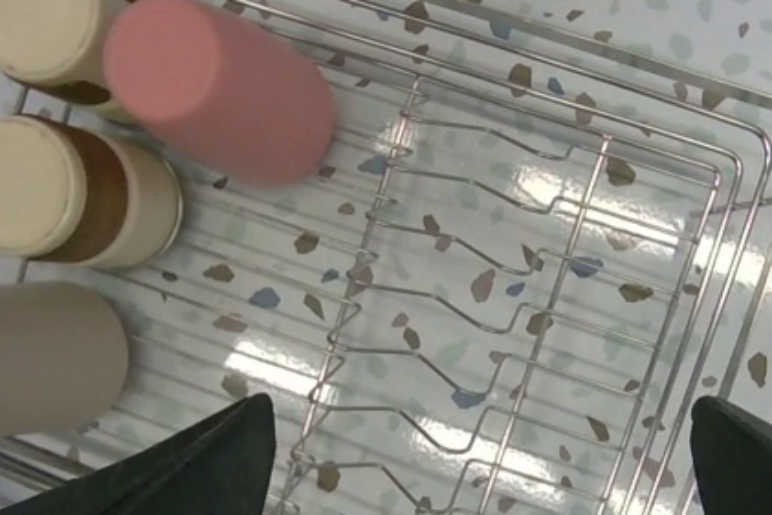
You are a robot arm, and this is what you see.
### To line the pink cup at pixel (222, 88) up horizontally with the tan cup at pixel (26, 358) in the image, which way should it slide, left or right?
Left.

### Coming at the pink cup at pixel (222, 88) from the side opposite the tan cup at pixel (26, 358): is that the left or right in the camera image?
Right.

